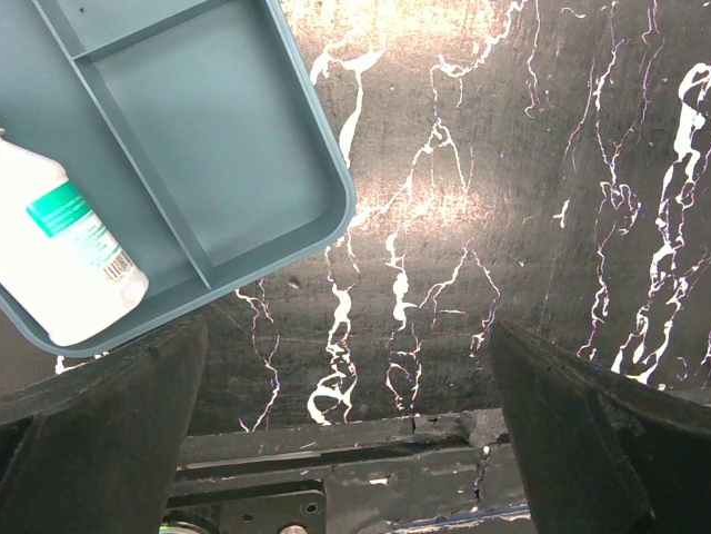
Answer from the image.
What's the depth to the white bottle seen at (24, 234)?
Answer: Its depth is about 17.4 centimetres.
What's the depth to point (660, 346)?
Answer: Its depth is about 32.6 centimetres.
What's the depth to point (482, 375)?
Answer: Its depth is about 30.1 centimetres.
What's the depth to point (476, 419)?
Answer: Its depth is about 31.6 centimetres.
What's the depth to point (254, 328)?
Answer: Its depth is about 25.6 centimetres.
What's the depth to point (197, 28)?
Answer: Its depth is about 19.9 centimetres.
